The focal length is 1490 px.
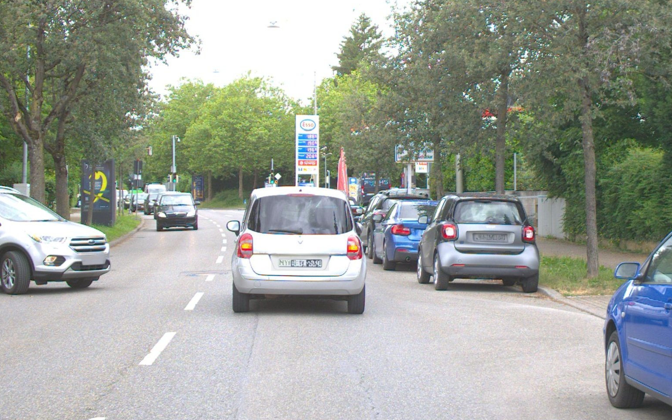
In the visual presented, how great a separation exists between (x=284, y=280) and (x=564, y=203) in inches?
1088

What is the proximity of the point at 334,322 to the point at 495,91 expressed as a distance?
19718 millimetres

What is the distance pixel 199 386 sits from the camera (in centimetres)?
1134

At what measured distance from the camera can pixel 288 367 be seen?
41.9 ft

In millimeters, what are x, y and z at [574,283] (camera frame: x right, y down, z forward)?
(3782, 1153, 23603)

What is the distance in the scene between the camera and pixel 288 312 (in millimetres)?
18128

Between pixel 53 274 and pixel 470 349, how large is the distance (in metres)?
10.4

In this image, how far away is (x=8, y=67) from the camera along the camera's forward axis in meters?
40.5

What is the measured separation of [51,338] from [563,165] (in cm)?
2736

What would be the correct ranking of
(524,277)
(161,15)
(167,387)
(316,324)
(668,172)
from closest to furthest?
1. (167,387)
2. (316,324)
3. (524,277)
4. (668,172)
5. (161,15)

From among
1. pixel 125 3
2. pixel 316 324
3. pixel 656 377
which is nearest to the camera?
pixel 656 377

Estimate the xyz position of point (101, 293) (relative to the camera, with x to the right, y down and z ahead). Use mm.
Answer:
(-3558, 1251, 22604)

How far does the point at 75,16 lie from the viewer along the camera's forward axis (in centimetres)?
4100

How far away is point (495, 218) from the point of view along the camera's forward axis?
23.3 metres

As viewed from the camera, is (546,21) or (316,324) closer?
(316,324)

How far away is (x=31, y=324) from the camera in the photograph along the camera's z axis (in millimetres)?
17519

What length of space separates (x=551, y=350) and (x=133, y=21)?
27.2 meters

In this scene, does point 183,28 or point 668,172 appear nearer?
point 668,172

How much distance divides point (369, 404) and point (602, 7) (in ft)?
51.6

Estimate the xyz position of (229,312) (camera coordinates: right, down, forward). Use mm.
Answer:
(-1312, 1254, 18388)

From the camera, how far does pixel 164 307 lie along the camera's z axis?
19.5m

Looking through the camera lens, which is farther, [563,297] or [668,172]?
[668,172]

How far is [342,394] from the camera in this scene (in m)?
11.0
